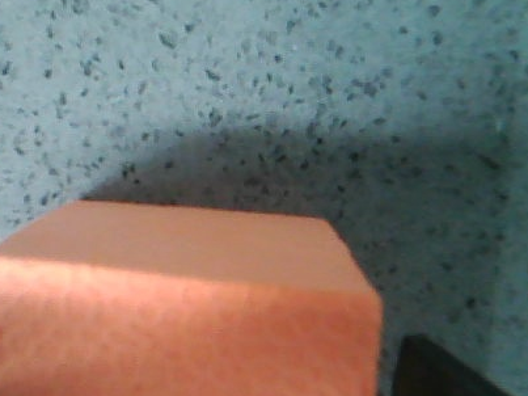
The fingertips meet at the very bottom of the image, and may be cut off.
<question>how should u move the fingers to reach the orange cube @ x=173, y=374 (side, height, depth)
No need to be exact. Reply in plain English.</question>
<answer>Looks like 0 cm left, 2 cm up and 2 cm back.</answer>
